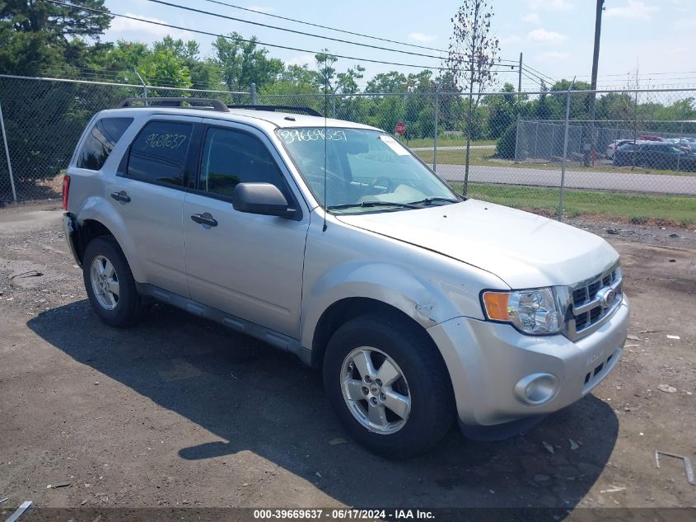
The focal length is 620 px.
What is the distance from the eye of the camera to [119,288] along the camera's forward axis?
215 inches

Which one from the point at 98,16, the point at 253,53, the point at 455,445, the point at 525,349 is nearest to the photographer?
the point at 525,349

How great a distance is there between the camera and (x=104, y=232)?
571 centimetres

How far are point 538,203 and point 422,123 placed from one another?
3.03 m

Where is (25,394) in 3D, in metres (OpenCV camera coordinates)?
(-2.32, 0.96, 4.44)

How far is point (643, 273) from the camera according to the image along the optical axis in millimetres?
7738

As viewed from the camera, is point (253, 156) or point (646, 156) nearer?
point (253, 156)

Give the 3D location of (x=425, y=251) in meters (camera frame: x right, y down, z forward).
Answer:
(0.43, -0.05, 3.46)

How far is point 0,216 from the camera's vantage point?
11586 millimetres

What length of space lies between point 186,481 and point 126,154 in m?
3.11

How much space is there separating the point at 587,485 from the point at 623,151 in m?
17.9

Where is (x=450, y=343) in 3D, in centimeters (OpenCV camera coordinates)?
(54, 43, 325)

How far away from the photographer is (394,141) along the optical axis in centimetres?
530

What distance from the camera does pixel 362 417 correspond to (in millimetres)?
3732

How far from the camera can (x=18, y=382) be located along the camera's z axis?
15.2 feet

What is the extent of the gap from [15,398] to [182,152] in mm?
2180

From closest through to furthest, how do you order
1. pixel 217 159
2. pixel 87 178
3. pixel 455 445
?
pixel 455 445 → pixel 217 159 → pixel 87 178

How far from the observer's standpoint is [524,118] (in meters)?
19.2

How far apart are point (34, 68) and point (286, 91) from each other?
24.2 feet

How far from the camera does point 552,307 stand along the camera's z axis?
328cm

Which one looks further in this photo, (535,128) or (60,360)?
(535,128)

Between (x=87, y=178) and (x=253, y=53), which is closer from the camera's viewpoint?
(x=87, y=178)

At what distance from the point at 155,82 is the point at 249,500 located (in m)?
31.2
